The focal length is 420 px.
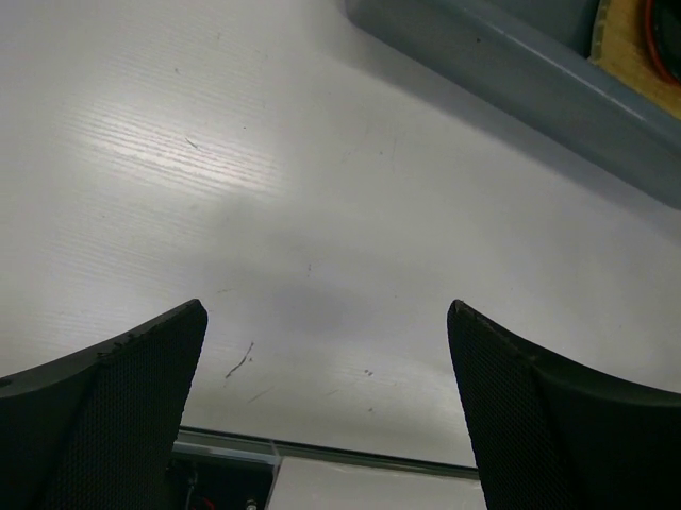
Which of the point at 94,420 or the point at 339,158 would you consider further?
the point at 339,158

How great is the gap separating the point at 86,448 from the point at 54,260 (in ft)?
1.01

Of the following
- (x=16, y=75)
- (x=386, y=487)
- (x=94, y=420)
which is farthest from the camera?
(x=386, y=487)

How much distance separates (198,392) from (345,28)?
34.4cm

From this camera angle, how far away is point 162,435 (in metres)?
0.11

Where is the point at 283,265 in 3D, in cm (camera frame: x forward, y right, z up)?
(37.3, -5.1, -0.5)

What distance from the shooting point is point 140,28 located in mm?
321

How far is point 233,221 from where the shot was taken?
1.173ft

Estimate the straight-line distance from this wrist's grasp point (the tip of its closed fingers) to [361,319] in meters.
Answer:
0.25

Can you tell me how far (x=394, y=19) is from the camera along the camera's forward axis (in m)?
0.30

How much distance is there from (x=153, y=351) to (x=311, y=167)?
0.920ft

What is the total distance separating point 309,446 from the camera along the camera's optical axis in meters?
0.41

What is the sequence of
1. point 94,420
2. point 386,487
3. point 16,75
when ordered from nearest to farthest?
point 94,420 < point 16,75 < point 386,487

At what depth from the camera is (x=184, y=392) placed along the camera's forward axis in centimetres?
13.0

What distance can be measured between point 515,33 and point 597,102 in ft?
0.28

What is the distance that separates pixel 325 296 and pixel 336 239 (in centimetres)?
5.4

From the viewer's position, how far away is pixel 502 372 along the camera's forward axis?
96 millimetres

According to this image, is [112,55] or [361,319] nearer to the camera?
[112,55]

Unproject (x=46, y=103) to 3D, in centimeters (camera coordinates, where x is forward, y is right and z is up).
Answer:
(31.3, -22.3, 11.8)

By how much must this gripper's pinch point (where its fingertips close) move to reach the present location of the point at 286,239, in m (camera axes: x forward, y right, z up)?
(0.221, -0.041, 0.034)

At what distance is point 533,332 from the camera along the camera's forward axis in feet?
1.47

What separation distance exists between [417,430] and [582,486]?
1.286ft

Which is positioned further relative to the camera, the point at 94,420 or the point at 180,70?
the point at 180,70

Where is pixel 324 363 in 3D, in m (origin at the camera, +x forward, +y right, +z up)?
(0.396, -0.016, -0.099)

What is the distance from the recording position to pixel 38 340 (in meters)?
0.33

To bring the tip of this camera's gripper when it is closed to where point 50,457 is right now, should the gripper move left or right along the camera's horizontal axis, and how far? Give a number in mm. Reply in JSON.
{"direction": "left", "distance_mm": 43}

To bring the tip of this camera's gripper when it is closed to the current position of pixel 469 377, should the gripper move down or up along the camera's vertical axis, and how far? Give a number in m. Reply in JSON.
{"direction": "down", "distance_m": 0.018}
